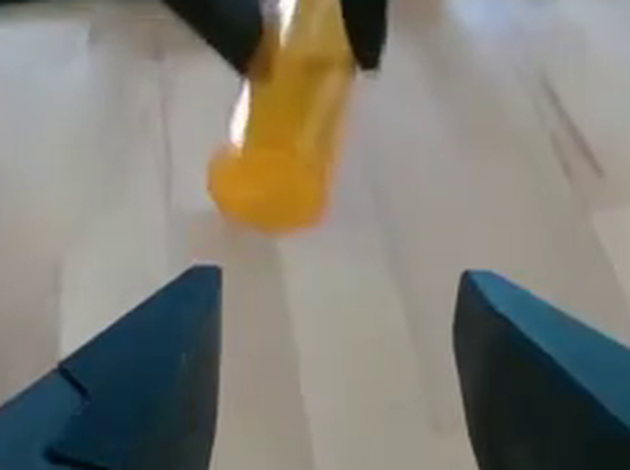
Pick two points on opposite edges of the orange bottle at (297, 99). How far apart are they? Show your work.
Actual size ~ 2.3 cm
Edge pixels: (243, 87), (343, 109)
Size in pixels = sqrt((343 - 243)**2 + (109 - 87)**2) = 102 px
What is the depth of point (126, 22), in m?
0.50
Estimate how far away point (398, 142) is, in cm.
43.6
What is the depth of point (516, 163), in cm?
42.7
